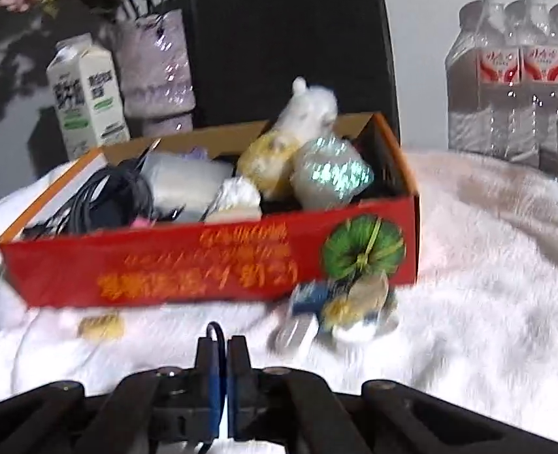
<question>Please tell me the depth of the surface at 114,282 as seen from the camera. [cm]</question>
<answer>It's 35.2 cm away.</answer>
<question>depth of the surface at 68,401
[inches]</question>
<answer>I'd estimate 3.0 in.</answer>
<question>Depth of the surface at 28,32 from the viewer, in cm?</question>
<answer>It's 80.3 cm away.</answer>
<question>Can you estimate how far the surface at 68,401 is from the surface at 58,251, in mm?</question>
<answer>Roughly 292 mm.</answer>
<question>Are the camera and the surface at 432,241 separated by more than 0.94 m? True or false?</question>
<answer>False.</answer>
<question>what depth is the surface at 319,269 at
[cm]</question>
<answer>About 33.2 cm from the camera.</answer>
